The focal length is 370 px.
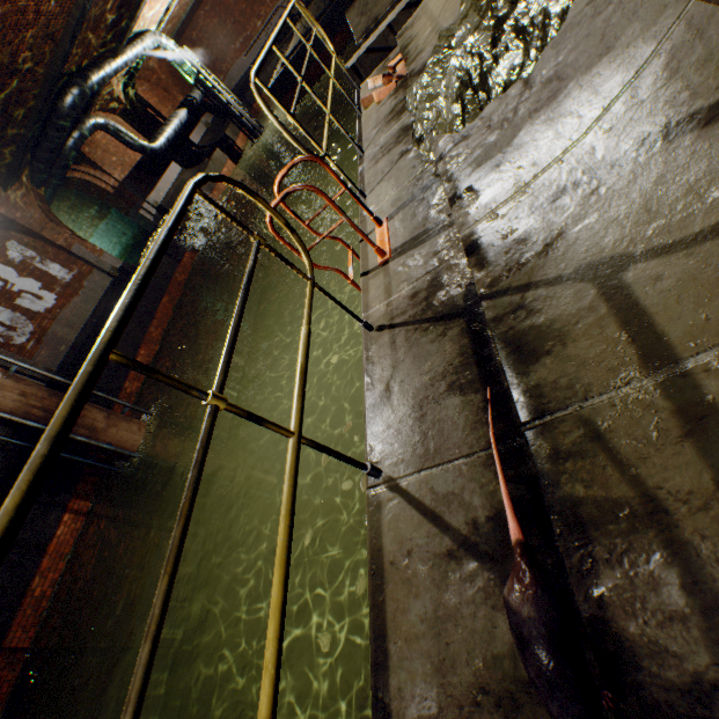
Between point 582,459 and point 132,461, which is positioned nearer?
point 582,459

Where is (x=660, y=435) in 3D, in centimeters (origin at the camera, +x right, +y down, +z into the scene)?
(87, 22, 106)

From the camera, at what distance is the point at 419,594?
1.45 meters

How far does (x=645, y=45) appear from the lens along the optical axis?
156 centimetres

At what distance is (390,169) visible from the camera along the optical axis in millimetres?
3521

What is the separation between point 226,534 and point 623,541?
11554 mm

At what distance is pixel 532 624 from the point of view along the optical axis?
0.82 m

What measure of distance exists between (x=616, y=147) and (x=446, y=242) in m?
1.00

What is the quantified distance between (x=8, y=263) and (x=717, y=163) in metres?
16.6

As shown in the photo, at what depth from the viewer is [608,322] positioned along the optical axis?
131 cm

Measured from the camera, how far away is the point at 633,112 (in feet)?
5.03

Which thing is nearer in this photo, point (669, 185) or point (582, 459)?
point (582, 459)

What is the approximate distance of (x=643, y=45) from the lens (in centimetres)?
157

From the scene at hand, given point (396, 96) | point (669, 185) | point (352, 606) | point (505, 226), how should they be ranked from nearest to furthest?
point (669, 185) < point (505, 226) < point (396, 96) < point (352, 606)

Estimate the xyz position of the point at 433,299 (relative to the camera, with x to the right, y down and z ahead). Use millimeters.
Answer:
(445, -362, 2221)

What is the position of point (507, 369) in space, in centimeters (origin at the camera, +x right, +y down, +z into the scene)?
(61, 4, 153)

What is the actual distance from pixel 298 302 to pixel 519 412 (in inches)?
593

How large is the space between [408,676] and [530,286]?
161 cm

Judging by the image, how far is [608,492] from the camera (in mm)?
1091

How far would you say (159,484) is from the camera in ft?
34.5

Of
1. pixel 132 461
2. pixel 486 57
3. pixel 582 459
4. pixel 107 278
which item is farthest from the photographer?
pixel 107 278

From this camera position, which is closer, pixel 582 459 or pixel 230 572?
pixel 582 459

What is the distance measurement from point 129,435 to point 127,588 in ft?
12.2
